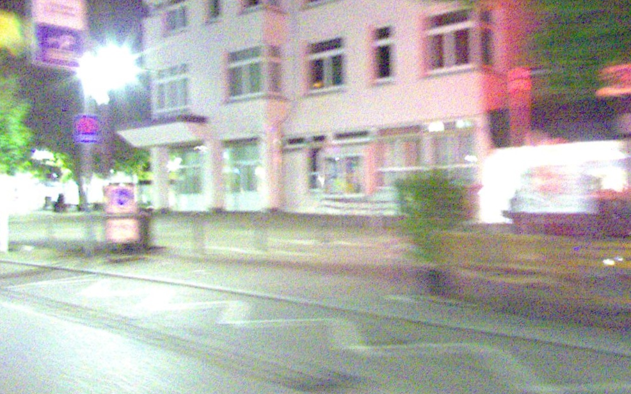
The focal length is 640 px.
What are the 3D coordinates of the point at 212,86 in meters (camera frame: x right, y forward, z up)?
(-4.67, 30.90, 5.01)

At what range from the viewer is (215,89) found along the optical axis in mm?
30710

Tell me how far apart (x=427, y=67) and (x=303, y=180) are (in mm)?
7740

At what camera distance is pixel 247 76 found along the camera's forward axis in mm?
30050

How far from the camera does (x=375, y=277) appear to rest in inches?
413

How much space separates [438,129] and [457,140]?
1.02 metres

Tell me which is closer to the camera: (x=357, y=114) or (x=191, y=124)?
(x=357, y=114)

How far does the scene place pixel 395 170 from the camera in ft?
84.0

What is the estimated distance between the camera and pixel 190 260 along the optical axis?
14780 mm

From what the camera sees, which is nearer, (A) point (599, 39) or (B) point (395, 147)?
(A) point (599, 39)

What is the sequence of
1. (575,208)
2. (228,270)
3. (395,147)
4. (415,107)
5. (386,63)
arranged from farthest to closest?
(386,63) → (395,147) → (415,107) → (228,270) → (575,208)

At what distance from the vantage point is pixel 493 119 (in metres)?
21.7

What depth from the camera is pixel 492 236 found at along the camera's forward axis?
23.7ft

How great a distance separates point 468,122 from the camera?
22659 mm

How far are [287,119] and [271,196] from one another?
3.43 metres

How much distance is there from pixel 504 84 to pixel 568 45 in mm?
16825

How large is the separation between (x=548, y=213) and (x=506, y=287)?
3.27m

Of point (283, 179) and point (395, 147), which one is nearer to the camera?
point (395, 147)

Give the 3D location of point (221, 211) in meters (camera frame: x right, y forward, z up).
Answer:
(-4.39, 31.79, -0.67)

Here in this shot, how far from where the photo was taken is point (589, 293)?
806cm

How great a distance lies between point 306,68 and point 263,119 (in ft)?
9.67

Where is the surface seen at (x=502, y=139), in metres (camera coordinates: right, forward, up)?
(6.53, 21.65, 1.97)

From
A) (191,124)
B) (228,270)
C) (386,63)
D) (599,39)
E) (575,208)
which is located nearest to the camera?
(599,39)
